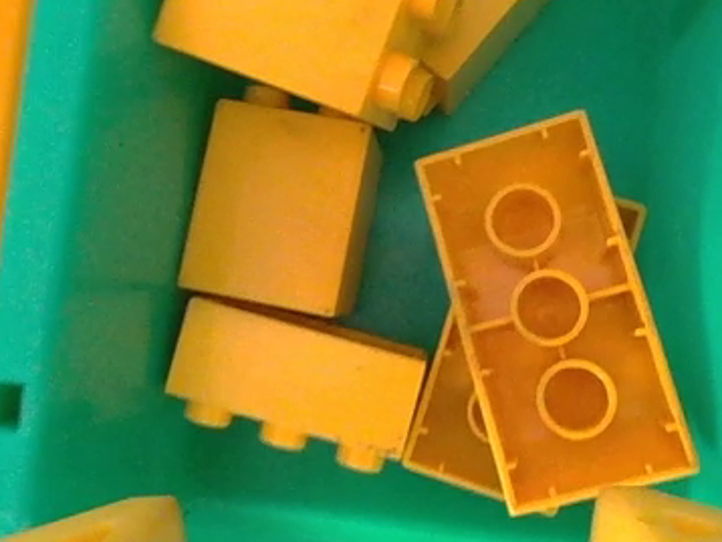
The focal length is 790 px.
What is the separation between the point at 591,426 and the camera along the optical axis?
13.2cm

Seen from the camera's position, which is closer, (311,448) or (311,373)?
(311,373)

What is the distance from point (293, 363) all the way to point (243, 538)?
0.04m

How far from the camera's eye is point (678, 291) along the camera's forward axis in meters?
0.15

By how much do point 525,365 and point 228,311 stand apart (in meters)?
0.06

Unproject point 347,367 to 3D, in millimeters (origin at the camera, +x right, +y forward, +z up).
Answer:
(-2, 151, -18)

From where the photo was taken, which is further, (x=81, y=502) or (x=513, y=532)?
(x=513, y=532)

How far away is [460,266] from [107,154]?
62mm

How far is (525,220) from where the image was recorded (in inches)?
5.50

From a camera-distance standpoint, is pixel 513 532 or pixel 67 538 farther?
pixel 513 532

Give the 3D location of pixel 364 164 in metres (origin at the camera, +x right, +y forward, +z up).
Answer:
(0.001, 0.154, 0.021)

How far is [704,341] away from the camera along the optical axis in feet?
0.44

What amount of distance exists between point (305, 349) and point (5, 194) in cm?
6.1

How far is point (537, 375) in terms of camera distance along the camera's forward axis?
137mm

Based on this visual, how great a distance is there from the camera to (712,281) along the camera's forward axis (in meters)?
0.13

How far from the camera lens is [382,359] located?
150mm

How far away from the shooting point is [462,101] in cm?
18.3

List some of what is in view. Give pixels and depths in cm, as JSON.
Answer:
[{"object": "green bin", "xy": [718, 11], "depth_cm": 14.2}]
